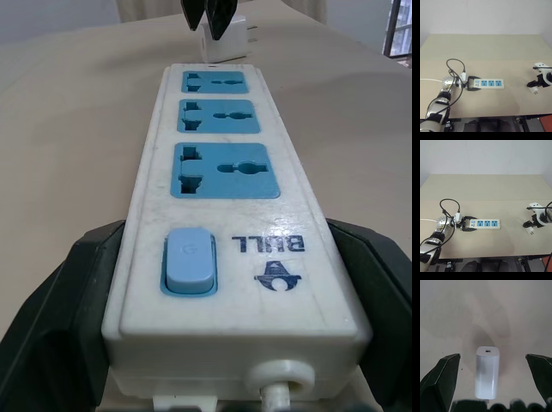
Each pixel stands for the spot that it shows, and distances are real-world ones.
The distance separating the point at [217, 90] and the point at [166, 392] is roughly 0.139 metres.
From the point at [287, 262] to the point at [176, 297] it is 0.027 metres.
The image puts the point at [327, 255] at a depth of 0.081 metres.
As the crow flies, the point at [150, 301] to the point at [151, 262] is 0.010 metres.
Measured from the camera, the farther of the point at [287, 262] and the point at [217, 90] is the point at [217, 90].
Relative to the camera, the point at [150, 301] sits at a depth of 0.071 metres.
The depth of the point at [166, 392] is 0.077 metres.
